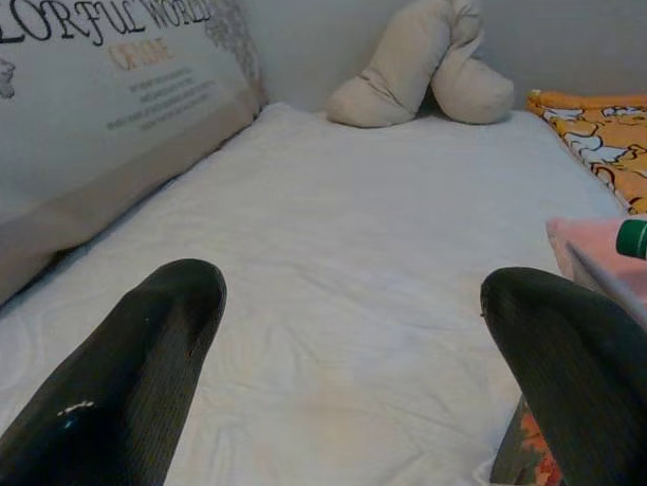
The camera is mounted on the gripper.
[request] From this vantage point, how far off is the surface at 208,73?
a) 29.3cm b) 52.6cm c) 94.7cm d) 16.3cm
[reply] c
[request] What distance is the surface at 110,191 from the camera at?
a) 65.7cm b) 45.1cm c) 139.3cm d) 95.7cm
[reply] a
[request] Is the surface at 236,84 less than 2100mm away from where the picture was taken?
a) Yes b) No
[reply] a
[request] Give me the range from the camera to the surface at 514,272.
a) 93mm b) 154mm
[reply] a
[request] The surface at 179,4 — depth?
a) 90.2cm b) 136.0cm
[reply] a
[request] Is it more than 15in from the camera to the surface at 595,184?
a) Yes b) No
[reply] a
